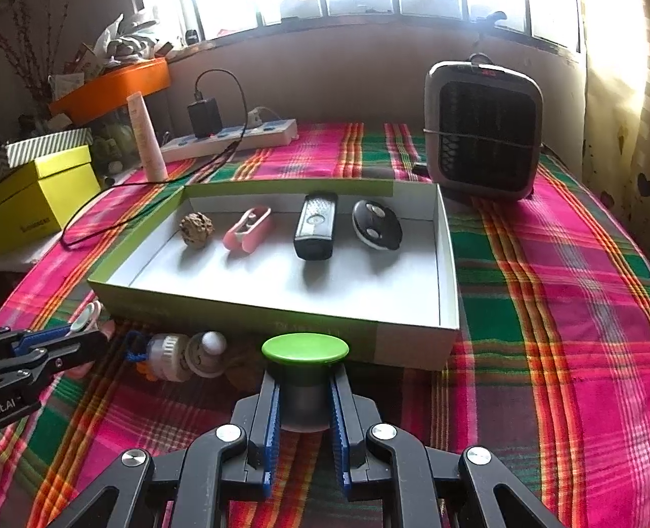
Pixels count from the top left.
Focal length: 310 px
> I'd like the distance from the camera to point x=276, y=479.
4.5 in
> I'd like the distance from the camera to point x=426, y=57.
19.1 in
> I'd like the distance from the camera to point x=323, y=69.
21.2 in
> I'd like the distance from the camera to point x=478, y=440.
4.6 in
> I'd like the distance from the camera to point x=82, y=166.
16.2 in
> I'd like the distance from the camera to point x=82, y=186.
16.3 in
